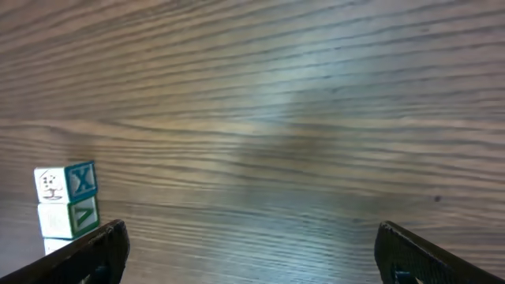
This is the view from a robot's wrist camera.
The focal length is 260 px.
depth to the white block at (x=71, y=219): 20.7 cm
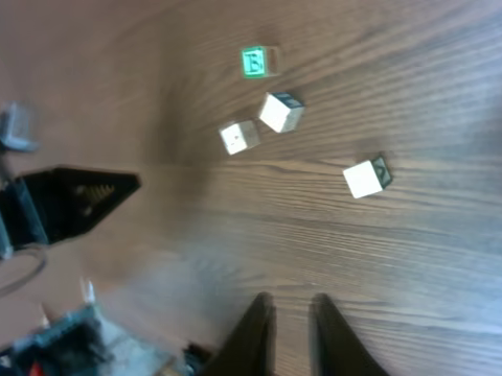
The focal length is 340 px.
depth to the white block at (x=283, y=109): 34.6 cm
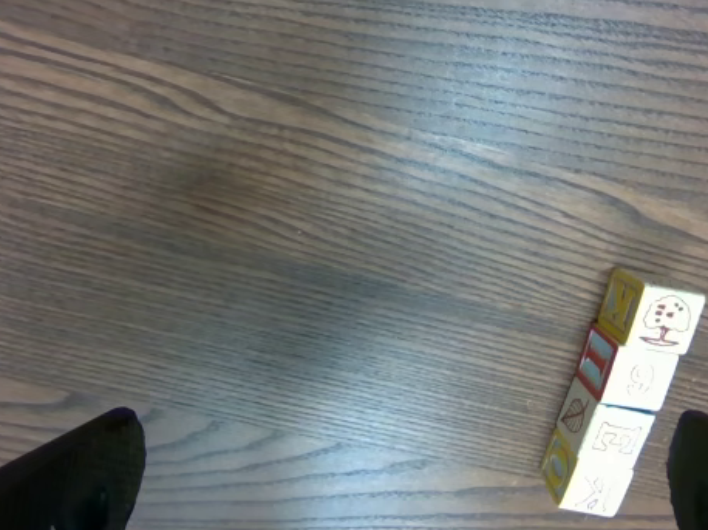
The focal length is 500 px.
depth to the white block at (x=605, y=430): 23.6 cm
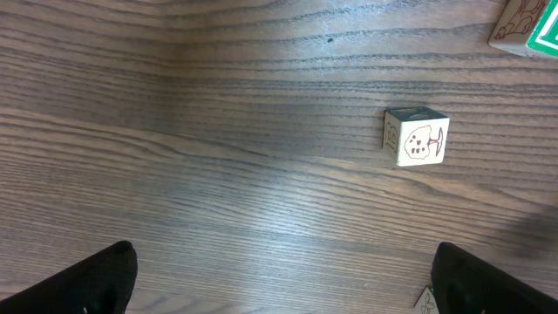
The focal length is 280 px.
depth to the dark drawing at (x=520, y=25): 16.1 cm
